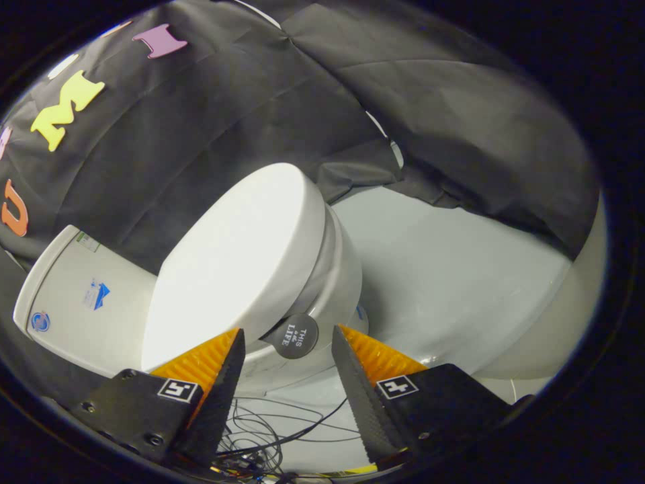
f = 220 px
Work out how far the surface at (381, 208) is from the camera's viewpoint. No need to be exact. It's 728 mm away.
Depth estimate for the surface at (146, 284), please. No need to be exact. It's 433 mm away.
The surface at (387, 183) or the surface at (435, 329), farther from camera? That would be the surface at (387, 183).
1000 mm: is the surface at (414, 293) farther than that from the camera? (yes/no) No
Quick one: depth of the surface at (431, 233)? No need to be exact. 568 mm.
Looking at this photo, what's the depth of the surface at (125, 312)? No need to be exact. The surface at (125, 312) sits about 309 mm away.
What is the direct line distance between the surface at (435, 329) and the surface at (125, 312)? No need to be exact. I get 699 mm.
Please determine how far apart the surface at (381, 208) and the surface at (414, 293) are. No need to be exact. Estimated: 368 mm.
